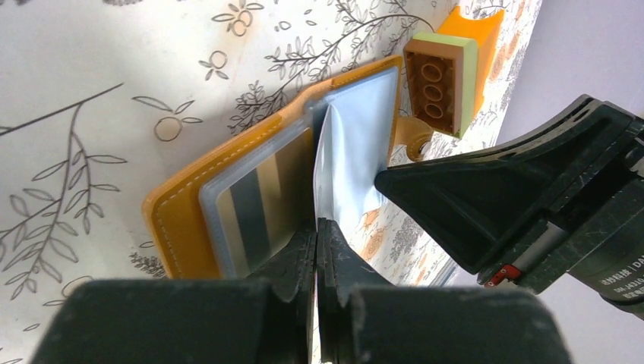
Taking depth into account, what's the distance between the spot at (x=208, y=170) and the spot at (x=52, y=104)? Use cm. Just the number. 4.1
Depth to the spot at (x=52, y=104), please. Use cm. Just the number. 7.8
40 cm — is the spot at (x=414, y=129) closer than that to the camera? Yes.
